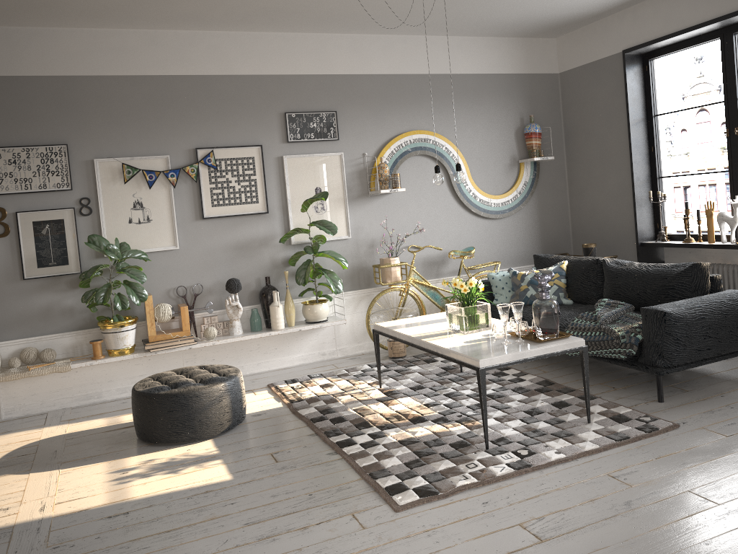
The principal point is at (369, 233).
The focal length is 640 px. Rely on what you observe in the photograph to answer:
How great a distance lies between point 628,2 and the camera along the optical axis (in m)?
5.78

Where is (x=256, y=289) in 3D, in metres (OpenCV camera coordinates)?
(-1.00, 0.50, 5.66)

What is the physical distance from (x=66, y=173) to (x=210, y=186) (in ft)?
3.66

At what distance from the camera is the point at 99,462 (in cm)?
381

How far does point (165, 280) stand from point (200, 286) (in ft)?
0.97

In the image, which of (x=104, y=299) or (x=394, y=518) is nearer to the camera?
(x=394, y=518)

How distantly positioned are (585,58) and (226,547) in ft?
18.7

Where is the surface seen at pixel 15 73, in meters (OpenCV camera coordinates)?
(-2.73, -1.24, 4.93)

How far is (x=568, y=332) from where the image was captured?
4557 mm

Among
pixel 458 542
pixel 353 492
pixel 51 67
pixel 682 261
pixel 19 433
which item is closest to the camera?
pixel 458 542

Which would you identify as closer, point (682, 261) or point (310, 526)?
point (310, 526)

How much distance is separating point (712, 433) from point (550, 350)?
3.06 feet

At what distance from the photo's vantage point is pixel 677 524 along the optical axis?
101 inches

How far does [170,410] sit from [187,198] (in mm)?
2068

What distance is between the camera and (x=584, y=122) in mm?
6639

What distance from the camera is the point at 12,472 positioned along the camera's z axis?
377 centimetres

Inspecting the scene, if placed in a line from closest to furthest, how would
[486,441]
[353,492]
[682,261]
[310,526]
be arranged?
1. [310,526]
2. [353,492]
3. [486,441]
4. [682,261]

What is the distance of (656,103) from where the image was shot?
6084mm

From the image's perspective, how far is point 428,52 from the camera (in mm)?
6311

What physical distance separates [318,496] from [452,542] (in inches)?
30.9

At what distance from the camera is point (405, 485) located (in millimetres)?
3056

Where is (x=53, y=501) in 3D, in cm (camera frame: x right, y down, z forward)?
(-163, 139, 330)

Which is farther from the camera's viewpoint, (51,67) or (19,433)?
(51,67)
